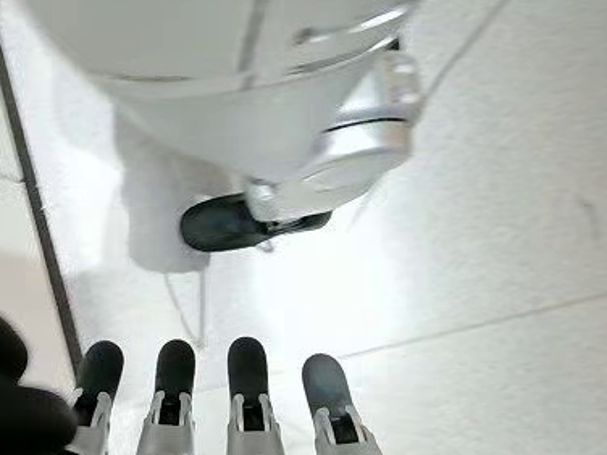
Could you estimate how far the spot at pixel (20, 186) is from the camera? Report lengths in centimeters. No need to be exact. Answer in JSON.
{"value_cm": 46}
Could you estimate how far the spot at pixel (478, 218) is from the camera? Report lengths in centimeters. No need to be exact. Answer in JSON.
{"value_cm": 61}
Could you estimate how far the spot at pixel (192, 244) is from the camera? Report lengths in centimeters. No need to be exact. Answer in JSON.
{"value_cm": 55}
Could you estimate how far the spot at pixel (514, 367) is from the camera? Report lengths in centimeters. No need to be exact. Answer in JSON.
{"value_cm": 60}
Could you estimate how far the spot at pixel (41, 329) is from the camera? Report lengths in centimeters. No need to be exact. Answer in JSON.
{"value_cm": 42}
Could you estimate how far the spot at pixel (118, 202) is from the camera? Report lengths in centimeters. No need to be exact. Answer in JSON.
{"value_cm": 56}
